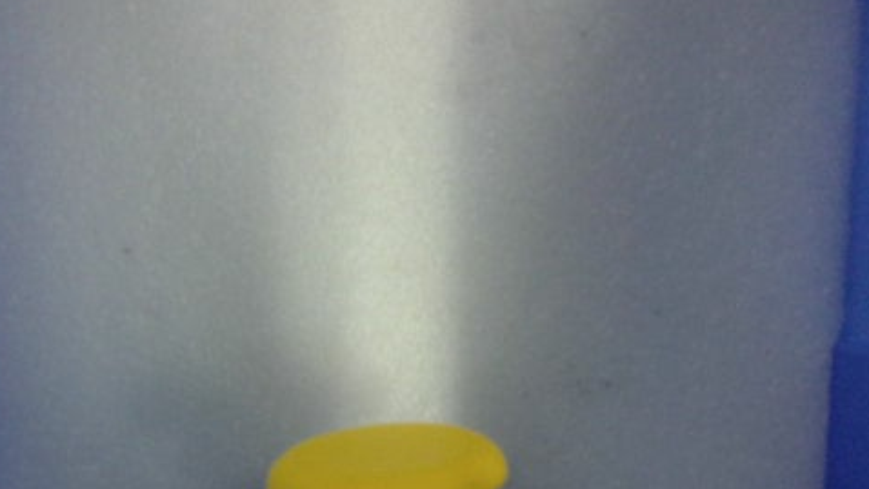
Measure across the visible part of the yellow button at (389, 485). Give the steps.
Physical span ~ 4.2 cm
Opposite edges: (268, 485), (500, 485)
Span in pixels = 500 - 268 = 232 px
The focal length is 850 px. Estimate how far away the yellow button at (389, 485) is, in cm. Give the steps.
Depth = focal length * physical span / span in pixels = 850 * 4.2 / 232 = 15.4 cm
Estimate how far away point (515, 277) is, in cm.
16.6
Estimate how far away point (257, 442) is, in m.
0.17
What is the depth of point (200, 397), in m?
0.17
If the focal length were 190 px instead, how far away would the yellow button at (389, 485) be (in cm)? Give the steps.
Depth = focal length * physical span / span in pixels = 190 * 4.2 / 232 = 3.4 cm
